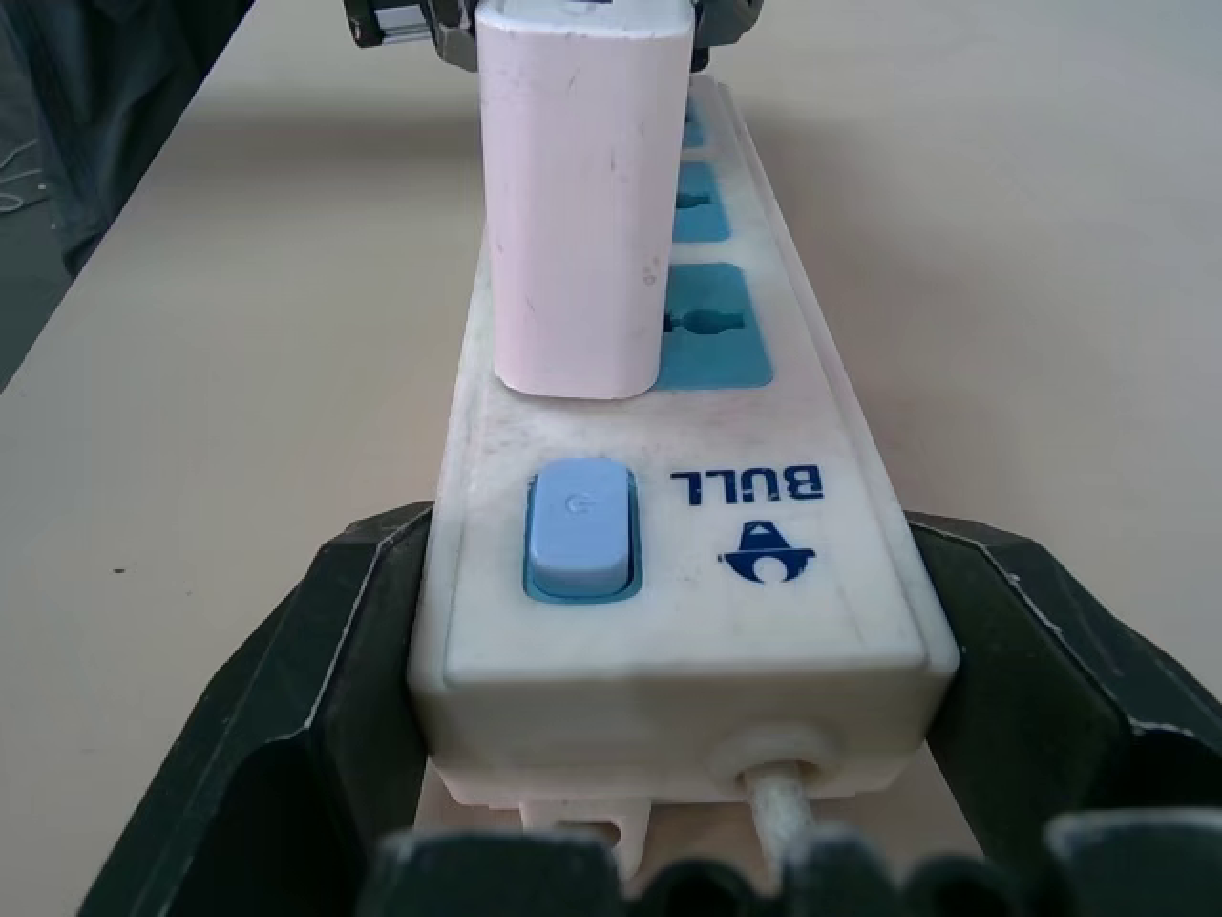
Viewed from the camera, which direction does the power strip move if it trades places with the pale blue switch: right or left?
Left
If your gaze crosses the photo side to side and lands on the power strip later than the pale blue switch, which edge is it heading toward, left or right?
Right
